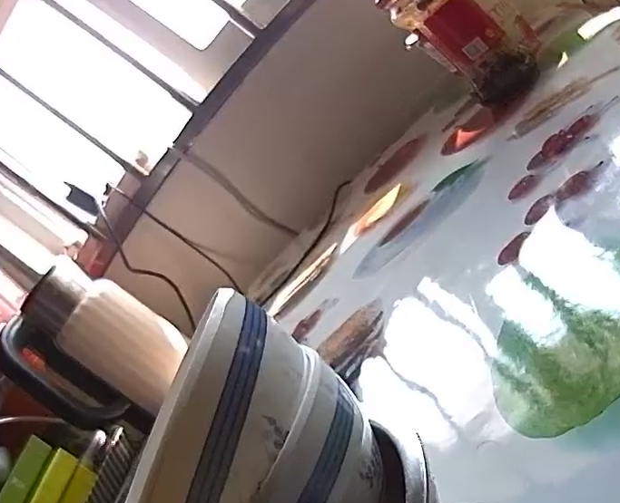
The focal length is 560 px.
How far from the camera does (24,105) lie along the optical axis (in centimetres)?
83.1

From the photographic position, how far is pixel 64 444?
77.5 cm

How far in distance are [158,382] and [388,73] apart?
1.526 ft

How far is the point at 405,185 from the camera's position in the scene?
19.42 inches

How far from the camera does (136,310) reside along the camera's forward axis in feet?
2.16

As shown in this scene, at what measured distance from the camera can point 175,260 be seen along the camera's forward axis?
860 mm

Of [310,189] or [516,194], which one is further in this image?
[310,189]

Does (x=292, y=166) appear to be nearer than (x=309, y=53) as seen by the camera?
No

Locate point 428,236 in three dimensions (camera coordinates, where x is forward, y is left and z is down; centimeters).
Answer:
(34.9, -7.4, -1.1)

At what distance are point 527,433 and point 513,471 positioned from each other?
0.01 metres

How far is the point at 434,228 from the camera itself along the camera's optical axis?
0.35 m

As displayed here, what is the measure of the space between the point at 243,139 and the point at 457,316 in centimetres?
57.2

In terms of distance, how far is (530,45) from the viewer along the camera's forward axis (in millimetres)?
479

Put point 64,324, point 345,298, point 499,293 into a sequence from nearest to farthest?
point 499,293 < point 345,298 < point 64,324

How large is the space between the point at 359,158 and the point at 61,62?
494 mm

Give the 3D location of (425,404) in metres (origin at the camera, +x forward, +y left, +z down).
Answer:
(0.219, -0.047, 0.062)

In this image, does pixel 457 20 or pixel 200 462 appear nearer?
pixel 200 462

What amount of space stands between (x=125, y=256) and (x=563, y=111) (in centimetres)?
71.5

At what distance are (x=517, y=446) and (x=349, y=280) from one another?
0.27m

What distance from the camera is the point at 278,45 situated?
70.0cm

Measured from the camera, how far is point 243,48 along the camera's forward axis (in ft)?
2.56

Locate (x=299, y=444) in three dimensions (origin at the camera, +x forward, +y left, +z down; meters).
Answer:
(0.109, 0.003, 0.039)

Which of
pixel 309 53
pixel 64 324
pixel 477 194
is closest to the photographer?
pixel 477 194
